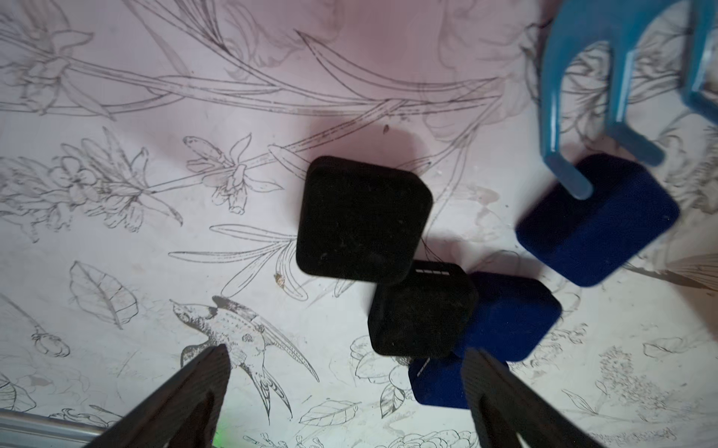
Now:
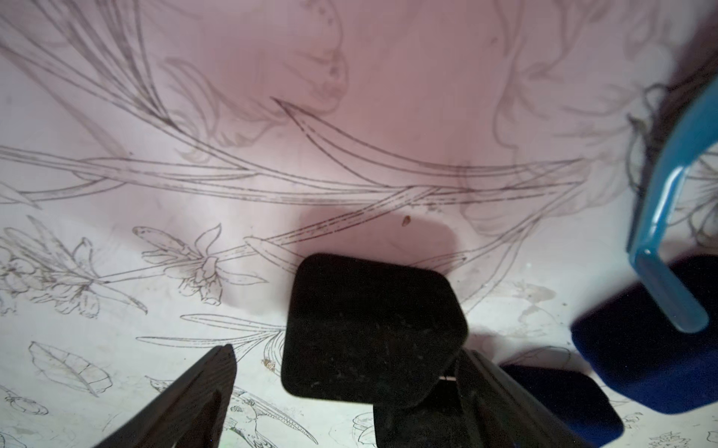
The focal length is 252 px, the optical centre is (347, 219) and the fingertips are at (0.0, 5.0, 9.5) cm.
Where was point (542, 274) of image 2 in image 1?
[486, 177]
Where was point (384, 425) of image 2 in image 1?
[377, 316]
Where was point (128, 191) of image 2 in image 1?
[185, 104]
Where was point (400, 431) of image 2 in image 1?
[390, 316]
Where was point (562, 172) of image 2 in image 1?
[486, 87]
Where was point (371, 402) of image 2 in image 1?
[366, 281]
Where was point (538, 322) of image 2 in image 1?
[490, 224]
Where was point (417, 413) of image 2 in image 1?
[403, 292]
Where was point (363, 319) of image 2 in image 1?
[359, 182]
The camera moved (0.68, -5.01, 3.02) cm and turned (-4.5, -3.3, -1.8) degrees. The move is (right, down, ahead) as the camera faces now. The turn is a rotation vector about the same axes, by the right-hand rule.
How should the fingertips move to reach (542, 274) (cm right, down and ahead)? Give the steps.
Match in image 1: (486, 177)
Lens distortion: small
Without the rotation = (486, 177) rotated by (4.5, 3.3, 1.8) degrees = (510, 159)
Shift in y = 159 - 274 = -115 px
Pixels from centre = 159 - 219 = -60 px
Depth = (focal length * move down - pixels from centre * move ahead) / shift = (252 * (-5.01) - (-60) * 3.02) / (-115) = (-1262.52 - (-181.2)) / (-115) = -1081.32 / (-115) = 9.4 cm
Right of the camera: about 7.3 cm
Down from the camera: about 1.9 cm
Offset = (right, down, depth) - fingertips = (7.3, 1.9, 9.4) - (0.0, 5.0, 9.5) = (7.3, -3.1, -0.1) cm
Between the fingers? no
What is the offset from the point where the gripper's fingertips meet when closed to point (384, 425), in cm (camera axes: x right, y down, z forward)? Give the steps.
Match in image 1: (377, 316)
Lens distortion: small
Without the rotation = (377, 316) rotated by (4.5, 3.3, 1.8) degrees = (388, 296)
Shift in y = 296 - 425 = -129 px
Pixels from centre = 296 - 219 = 77 px
Depth = (focal length * move down - pixels from centre * move ahead) / shift = (252 * (-5.01) - 77 * 3.02) / (-129) = (-1262.52 - 232.54) / (-129) = -1495.06 / (-129) = 11.6 cm
Right of the camera: about 1.7 cm
Down from the camera: about 8.9 cm
Offset = (right, down, depth) - fingertips = (1.7, 8.9, 11.6) - (0.0, 5.0, 9.5) = (1.7, 3.9, 2.1) cm
Between the fingers? no
